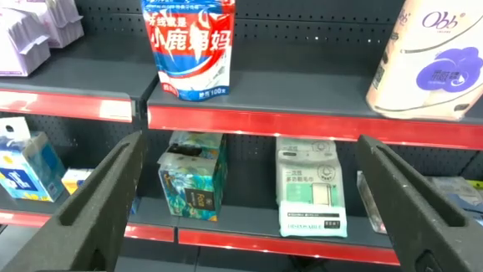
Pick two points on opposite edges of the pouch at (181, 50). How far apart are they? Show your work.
Physical size ≈ 14.1 cm
Endpoints: (152, 50), (231, 50)
Size in the image = 231 − 152 = 79 px
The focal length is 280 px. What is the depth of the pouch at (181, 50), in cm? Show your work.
Depth = focal length × physical size / size in the image = 280 × 14.1 / 79 = 50.0 cm
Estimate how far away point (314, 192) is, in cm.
76.7
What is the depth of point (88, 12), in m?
0.737
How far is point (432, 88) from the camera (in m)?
0.403
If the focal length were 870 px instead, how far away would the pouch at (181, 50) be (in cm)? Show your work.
Depth = focal length × physical size / size in the image = 870 × 14.1 / 79 = 155.3 cm
